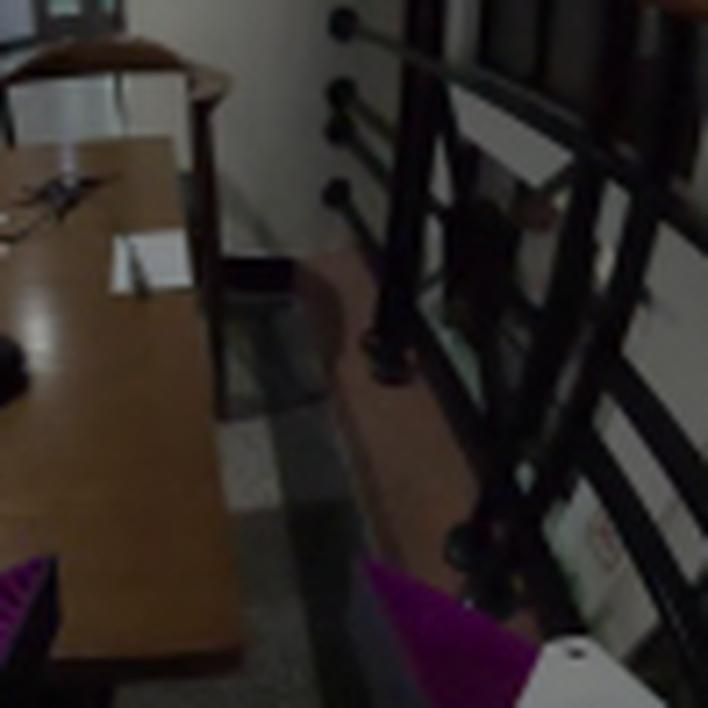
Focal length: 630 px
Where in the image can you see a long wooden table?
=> <82, 439>
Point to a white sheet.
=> <146, 261>
